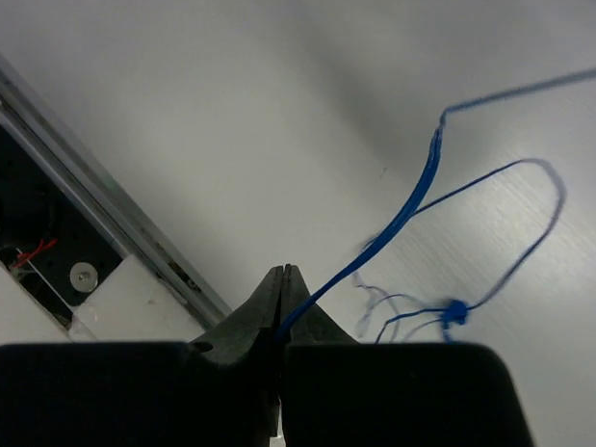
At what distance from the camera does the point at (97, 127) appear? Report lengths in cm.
approximately 36.2 centimeters

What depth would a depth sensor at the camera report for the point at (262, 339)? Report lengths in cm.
approximately 7.9 centimeters

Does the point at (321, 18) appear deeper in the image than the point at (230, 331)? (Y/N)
Y

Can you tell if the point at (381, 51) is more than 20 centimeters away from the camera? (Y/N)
Y

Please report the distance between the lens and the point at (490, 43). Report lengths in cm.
approximately 31.0 centimeters

